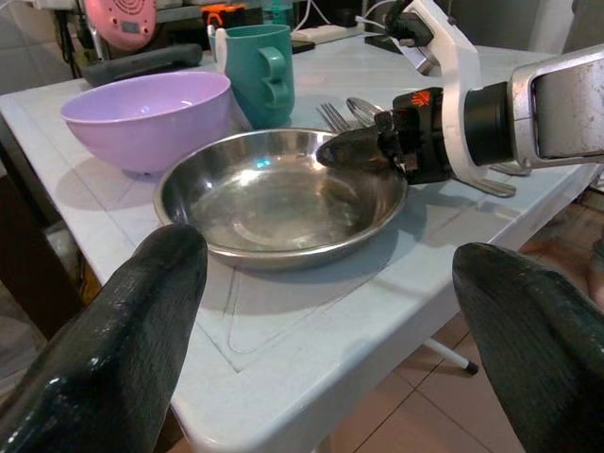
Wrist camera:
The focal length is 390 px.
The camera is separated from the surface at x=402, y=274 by 226 millimetres.
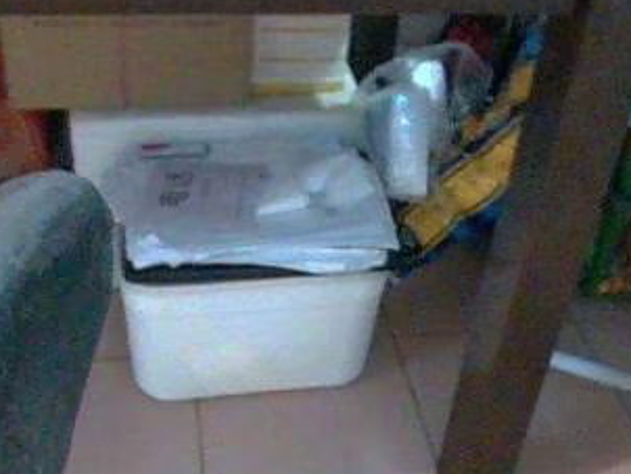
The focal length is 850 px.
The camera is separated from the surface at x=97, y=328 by 100 millimetres.
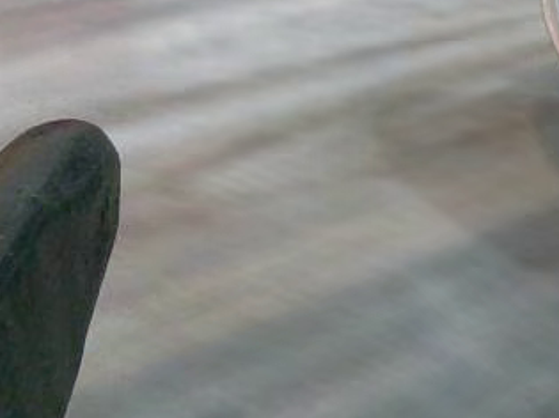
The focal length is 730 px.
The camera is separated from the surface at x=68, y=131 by 92 millimetres.
